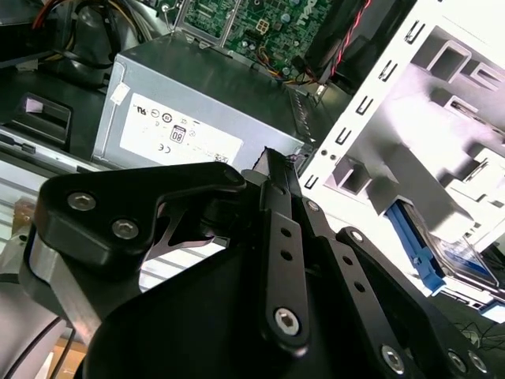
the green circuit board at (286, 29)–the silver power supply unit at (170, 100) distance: 6 inches
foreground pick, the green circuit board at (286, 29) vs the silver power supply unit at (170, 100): the silver power supply unit
